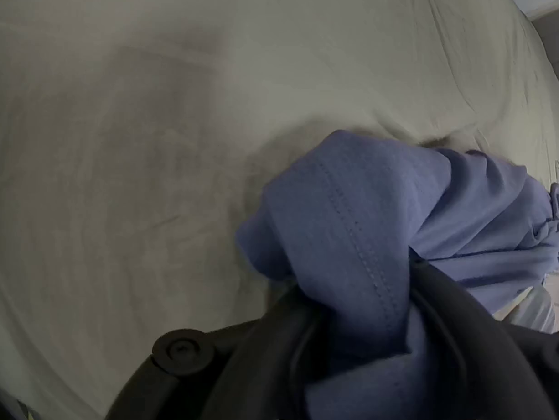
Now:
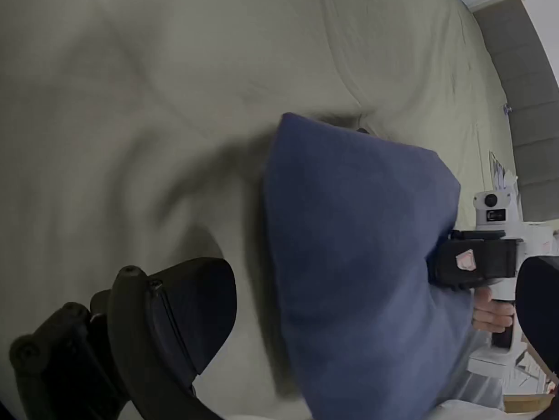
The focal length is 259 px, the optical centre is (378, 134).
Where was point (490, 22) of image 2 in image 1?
[548, 30]
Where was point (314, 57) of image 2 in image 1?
[439, 67]
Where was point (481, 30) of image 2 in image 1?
[541, 39]
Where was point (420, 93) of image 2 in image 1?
[504, 100]
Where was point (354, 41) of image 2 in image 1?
[459, 55]
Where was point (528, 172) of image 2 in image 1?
out of view
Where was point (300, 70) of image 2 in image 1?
[433, 77]
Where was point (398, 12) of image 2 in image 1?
[481, 28]
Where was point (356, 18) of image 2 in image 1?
[457, 35]
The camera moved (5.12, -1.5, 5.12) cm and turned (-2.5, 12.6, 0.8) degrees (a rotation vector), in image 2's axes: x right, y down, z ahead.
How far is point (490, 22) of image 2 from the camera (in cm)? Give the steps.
Match in image 1: (548, 30)
Lens distortion: too large to triangulate
Estimated depth ≈ 118.2 cm
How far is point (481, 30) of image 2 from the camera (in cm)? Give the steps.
Match in image 1: (541, 39)
Lens distortion: too large to triangulate
Estimated depth ≈ 120.4 cm
